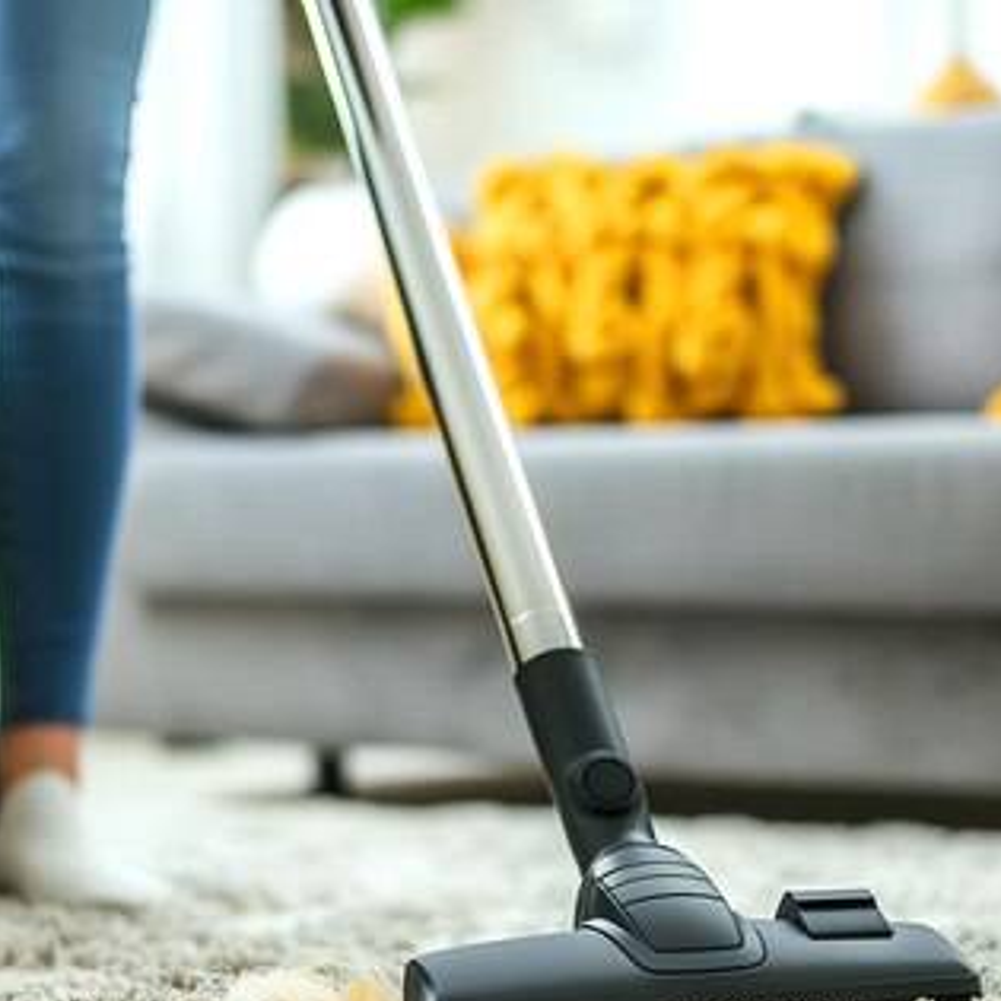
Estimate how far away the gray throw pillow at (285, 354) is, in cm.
206.2
